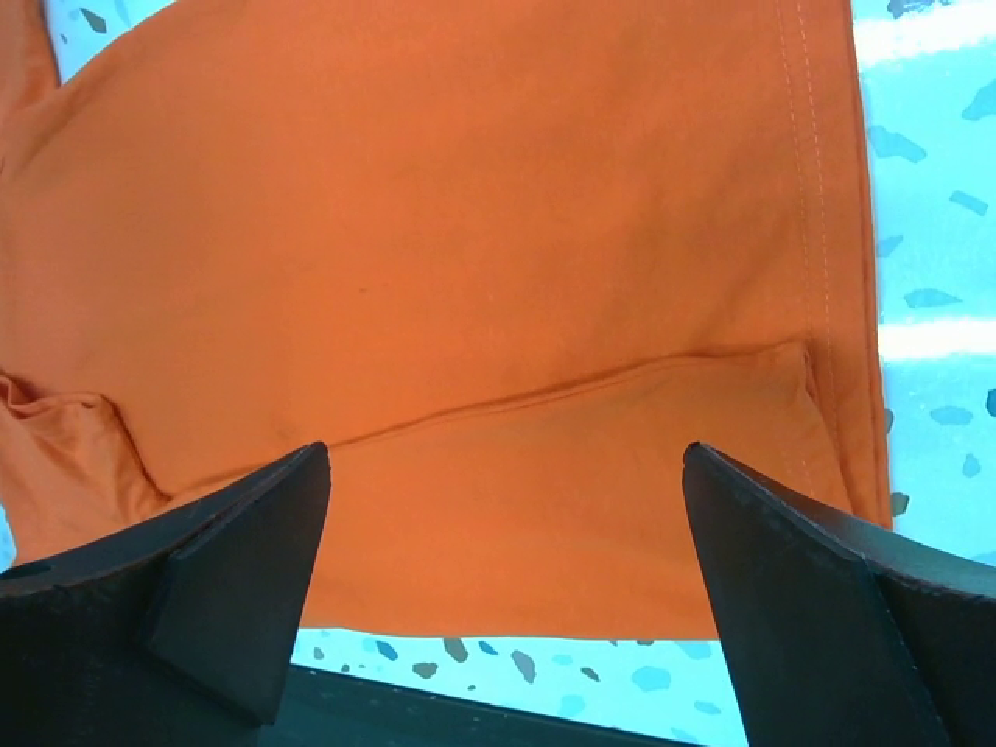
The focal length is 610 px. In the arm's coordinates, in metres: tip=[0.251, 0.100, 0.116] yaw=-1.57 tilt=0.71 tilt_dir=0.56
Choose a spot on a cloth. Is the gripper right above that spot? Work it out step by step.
Cloth: pixel (506, 249)
Going straight down, the gripper lands at: (618, 357)
Gap right in the image ≈ -0.047 m
Gap up in the image ≈ 0.041 m
Image right, in the arm's axes = (cos(yaw), sin(yaw)) = (cos(-1.57), sin(-1.57)) = (0.001, -1.000)
Image up, in the arm's axes = (-sin(yaw), cos(yaw)) = (1.000, 0.001)
Move = gap right · image right + gap up · image up = -0.047 · (0.001, -1.000) + 0.041 · (1.000, 0.001) = (0.041, 0.047) m
Goal = tip + move = (0.251, 0.100) + (0.041, 0.047) = (0.292, 0.147) m
Distance to move = √(0.041² + 0.047²) = 0.062 m
Lined up (within 0.02 m)? 0.062 ≥ 0.02, so no
